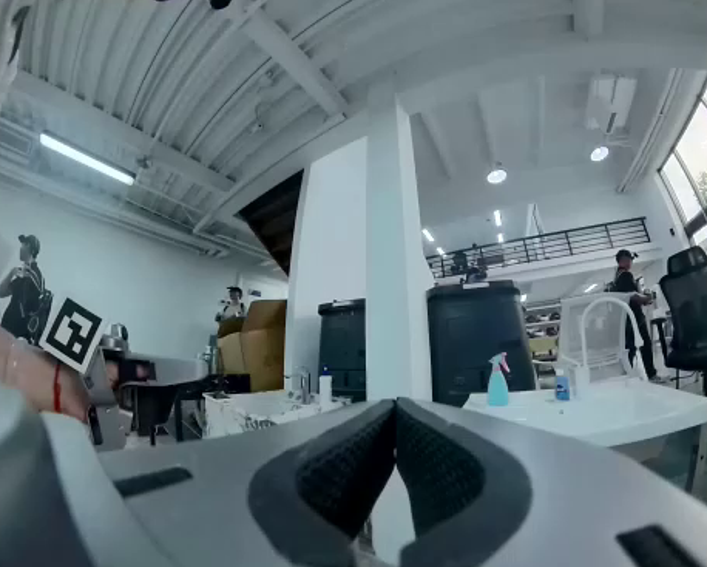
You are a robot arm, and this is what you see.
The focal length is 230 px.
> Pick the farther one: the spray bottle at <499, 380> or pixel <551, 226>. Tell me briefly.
Pixel <551, 226>.
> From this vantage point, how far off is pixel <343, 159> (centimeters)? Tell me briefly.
Approximately 246 cm.
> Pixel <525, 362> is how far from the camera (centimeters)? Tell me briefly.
It's roughly 89 cm from the lens.
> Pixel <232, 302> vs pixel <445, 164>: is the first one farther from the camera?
No
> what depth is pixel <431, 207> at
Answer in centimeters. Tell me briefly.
Maybe 620 cm.
